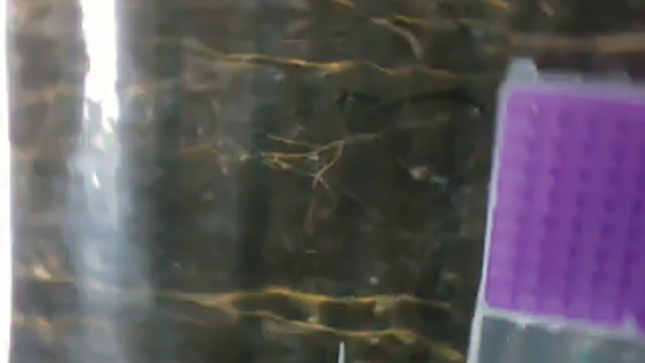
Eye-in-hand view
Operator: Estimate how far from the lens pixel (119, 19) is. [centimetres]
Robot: 36 cm
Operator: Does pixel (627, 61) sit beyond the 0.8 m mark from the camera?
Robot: No
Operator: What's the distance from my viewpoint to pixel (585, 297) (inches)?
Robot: 12 in
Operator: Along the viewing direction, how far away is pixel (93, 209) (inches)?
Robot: 16 in
